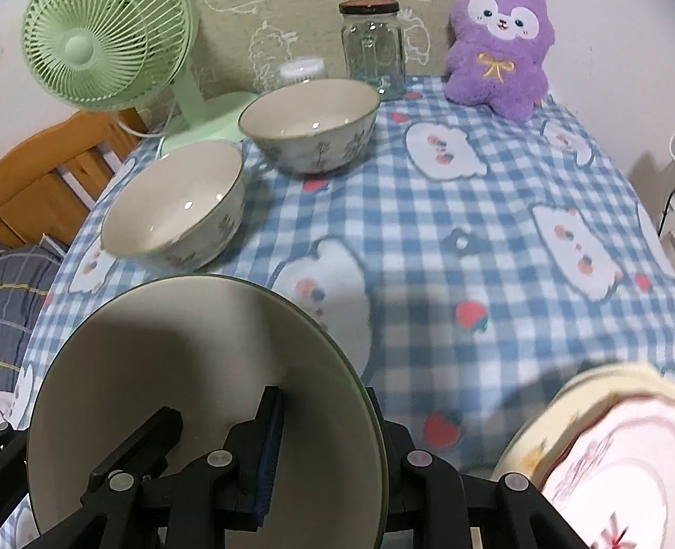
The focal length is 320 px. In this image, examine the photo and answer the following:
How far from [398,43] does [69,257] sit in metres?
0.48

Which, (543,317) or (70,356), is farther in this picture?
(543,317)

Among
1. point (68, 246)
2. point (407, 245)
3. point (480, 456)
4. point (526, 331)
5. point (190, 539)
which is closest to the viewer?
point (190, 539)

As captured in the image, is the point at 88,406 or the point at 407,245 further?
the point at 407,245

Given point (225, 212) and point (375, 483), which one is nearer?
point (375, 483)

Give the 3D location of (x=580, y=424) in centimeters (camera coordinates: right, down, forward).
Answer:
(11.7, 6.5, 10.8)

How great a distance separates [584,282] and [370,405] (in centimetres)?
23.0

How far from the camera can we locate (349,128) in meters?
0.23

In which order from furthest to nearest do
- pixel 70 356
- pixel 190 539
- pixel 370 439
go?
pixel 70 356, pixel 370 439, pixel 190 539

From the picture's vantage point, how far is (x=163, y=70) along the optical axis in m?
0.25

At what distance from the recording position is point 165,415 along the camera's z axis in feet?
0.36

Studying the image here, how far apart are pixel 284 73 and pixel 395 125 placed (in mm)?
143

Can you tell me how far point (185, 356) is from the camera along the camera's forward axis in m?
0.11

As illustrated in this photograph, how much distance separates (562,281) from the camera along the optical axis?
0.669 feet

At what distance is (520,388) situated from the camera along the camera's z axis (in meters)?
0.17

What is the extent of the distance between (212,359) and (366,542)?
0.283 ft

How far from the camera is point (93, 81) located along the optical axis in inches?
8.51

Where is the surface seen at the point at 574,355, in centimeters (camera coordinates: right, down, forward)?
(16.2, 4.8, 17.2)

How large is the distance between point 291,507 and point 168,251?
16.3 centimetres

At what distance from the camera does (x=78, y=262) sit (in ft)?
0.97

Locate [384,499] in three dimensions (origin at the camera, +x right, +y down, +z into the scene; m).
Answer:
(0.011, 0.049, 0.058)

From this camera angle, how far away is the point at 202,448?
11.3 centimetres

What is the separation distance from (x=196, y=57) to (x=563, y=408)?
59.6cm
